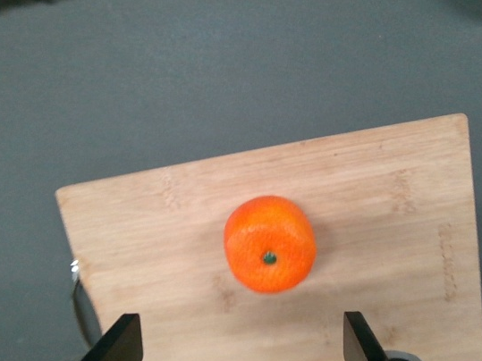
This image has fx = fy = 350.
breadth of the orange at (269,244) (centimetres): 6.1
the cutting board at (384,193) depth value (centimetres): 27.5
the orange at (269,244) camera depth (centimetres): 22.9
